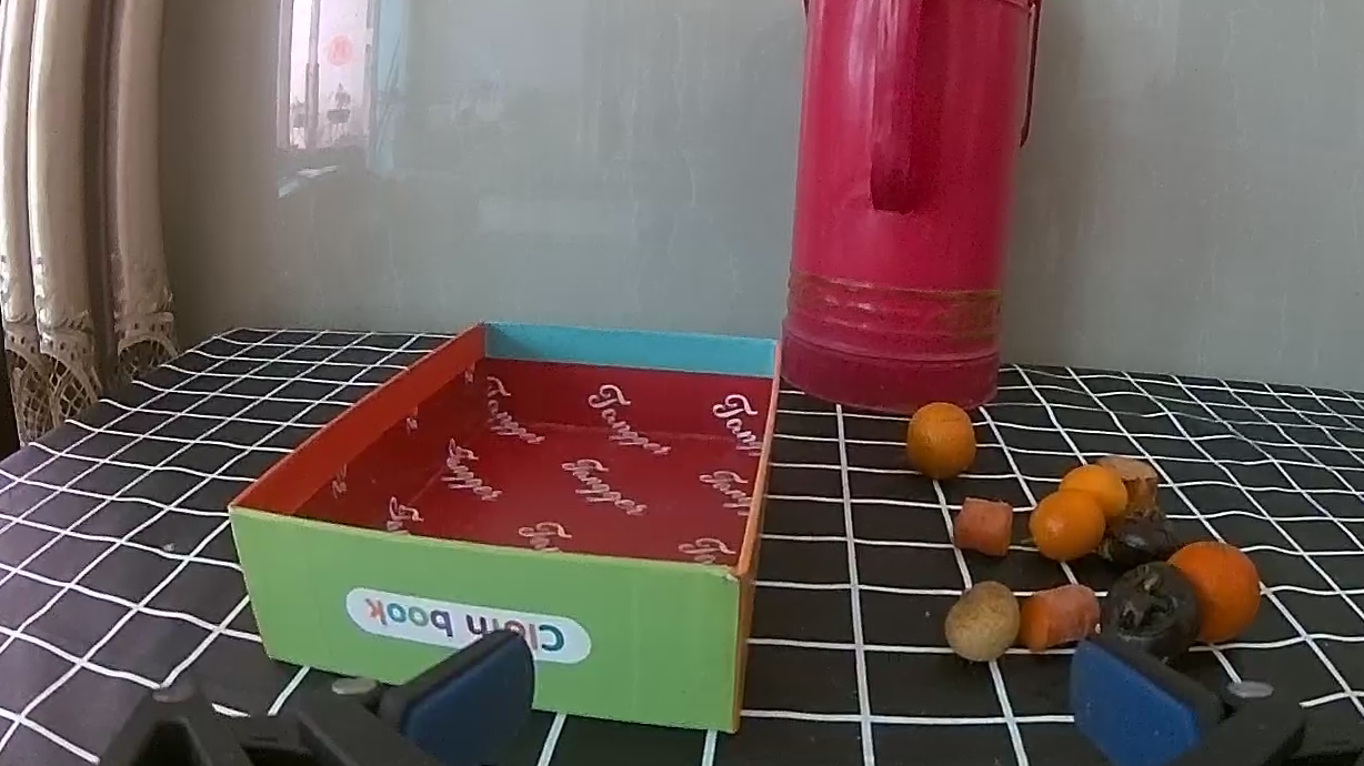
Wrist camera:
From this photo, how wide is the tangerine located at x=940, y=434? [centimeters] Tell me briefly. It's about 3.4 cm across.
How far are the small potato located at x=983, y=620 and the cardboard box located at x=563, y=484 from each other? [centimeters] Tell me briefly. Around 20.6 cm.
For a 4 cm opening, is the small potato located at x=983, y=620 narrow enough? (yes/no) Yes.
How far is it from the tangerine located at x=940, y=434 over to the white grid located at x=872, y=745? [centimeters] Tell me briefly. About 19.8 cm apart.
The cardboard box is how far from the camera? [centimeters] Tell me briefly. Maybe 37.3 cm.
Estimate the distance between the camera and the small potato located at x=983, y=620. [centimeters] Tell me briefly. Maybe 26.7 cm.
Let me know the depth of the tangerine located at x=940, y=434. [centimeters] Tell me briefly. I'd estimate 40.1 cm.
